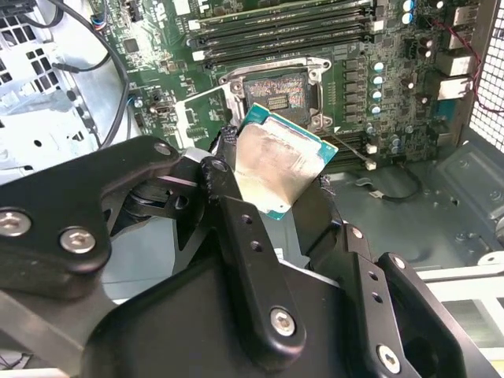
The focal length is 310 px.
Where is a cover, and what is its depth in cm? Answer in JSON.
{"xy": [197, 105], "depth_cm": 30.5}
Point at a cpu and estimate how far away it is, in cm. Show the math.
Pixel: (278, 164)
Edge pixels: (236, 143), (308, 184)
Size in the image = √((308 - 236)² + (184 - 143)²) = 83 px
Physical size ≈ 4.0 cm
Distance from the camera = focal length · physical size / size in the image = 310 · 4.0 / 83 = 14.9 cm
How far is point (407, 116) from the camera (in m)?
0.307
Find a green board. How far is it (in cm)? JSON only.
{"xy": [379, 46], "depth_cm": 27.0}
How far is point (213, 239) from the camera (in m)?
0.089
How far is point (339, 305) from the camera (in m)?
0.084
